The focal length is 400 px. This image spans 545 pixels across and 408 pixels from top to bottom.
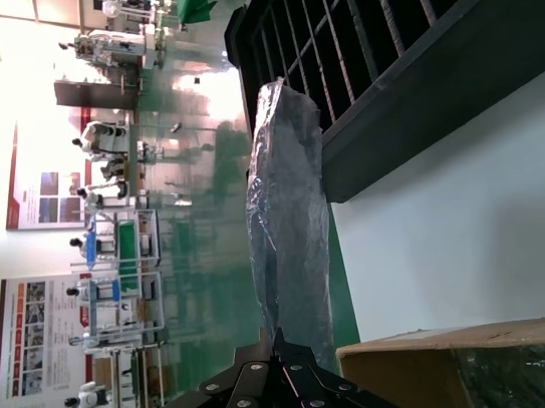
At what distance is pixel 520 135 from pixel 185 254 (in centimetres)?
475.5

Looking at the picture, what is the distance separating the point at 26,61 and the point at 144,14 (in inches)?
113.53

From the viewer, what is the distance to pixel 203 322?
167.13 inches

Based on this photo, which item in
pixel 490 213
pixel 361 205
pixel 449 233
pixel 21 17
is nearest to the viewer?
pixel 490 213

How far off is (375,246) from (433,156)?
6.18 inches

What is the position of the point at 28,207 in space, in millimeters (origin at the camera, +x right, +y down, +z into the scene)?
(-4009, 52, 6271)

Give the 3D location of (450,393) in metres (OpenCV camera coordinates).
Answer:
(0.189, 0.202, 0.428)

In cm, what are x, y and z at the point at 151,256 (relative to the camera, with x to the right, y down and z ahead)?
(-188.2, 80.8, 604.4)

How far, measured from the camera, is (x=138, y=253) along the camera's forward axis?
5870 millimetres

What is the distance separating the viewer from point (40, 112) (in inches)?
259.79

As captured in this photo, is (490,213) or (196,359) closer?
(490,213)

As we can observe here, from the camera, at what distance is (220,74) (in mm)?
3654

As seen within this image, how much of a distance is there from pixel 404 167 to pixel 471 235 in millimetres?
126

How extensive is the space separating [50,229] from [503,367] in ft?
23.269

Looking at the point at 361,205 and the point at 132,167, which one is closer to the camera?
the point at 361,205

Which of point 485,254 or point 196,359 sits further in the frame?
point 196,359

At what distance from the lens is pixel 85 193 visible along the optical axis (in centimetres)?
616.7

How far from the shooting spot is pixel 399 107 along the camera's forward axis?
38.5 centimetres

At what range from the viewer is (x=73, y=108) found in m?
6.783

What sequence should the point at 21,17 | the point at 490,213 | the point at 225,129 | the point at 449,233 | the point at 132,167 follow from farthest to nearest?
the point at 21,17 → the point at 132,167 → the point at 225,129 → the point at 449,233 → the point at 490,213

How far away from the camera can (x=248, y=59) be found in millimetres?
645

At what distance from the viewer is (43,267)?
617.1 centimetres

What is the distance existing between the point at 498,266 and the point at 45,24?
7.551m
